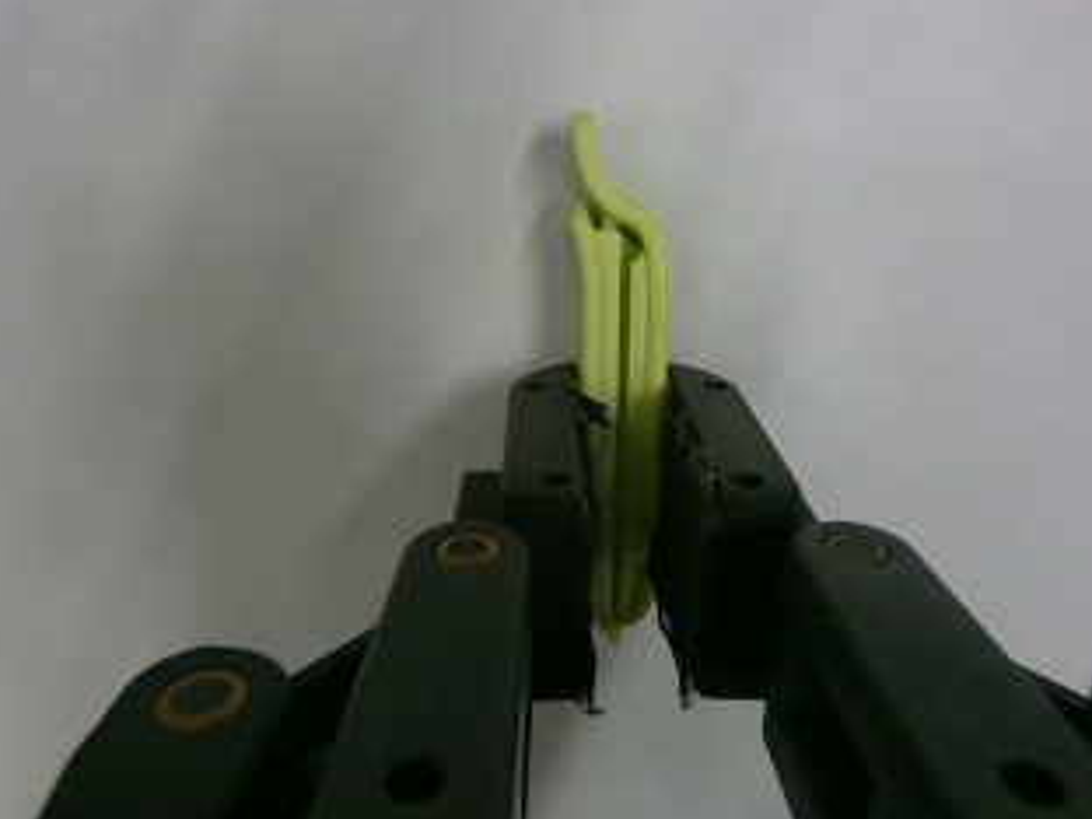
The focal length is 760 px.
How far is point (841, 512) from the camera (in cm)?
11.1
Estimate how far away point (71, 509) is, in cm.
10.9
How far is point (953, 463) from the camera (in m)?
0.110
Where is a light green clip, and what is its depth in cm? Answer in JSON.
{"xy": [614, 229], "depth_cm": 8.3}
